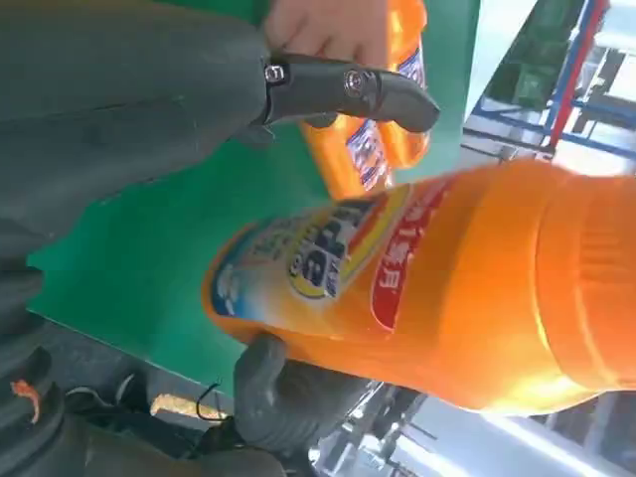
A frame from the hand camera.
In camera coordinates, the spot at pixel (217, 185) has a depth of 38 centimetres.
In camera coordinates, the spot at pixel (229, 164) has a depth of 38 centimetres.
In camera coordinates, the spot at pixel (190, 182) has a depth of 35 centimetres.
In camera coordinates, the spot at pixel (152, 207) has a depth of 33 centimetres.
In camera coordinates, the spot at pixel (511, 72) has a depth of 238 centimetres.
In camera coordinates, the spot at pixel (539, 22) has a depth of 216 centimetres.
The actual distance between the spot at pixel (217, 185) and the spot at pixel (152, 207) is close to 7 centimetres.
